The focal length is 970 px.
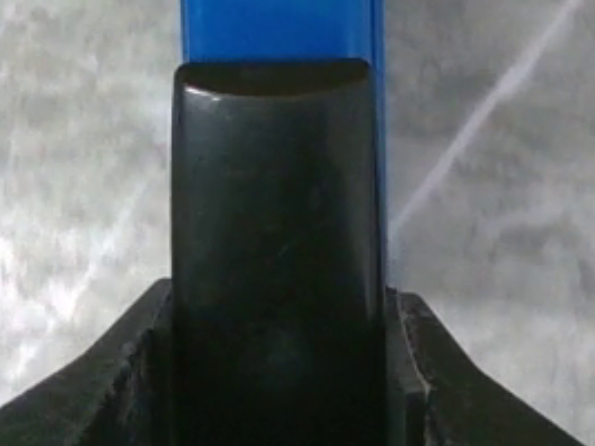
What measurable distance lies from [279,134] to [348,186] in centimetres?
1.1

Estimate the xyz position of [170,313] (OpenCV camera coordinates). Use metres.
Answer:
(-0.017, 0.012, 0.135)

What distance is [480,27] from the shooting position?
0.566ft

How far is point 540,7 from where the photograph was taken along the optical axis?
0.562 ft

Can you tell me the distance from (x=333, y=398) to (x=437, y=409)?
33 mm

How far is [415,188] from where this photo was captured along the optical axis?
0.598 feet

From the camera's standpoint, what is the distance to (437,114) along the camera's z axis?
17.8cm

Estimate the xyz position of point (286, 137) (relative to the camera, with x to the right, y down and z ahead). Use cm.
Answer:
(-0.1, -1.1, 12.0)

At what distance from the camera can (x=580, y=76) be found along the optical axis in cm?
17.5

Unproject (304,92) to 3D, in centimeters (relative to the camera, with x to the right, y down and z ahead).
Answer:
(0.1, -1.6, 11.9)

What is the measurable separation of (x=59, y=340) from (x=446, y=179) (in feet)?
0.269

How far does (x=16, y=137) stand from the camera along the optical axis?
0.593 feet

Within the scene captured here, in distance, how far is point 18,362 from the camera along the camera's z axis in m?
0.195

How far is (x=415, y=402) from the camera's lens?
0.100 meters

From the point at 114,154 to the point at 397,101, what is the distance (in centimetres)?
5.4

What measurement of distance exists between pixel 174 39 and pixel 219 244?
64mm

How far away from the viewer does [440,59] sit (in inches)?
6.87
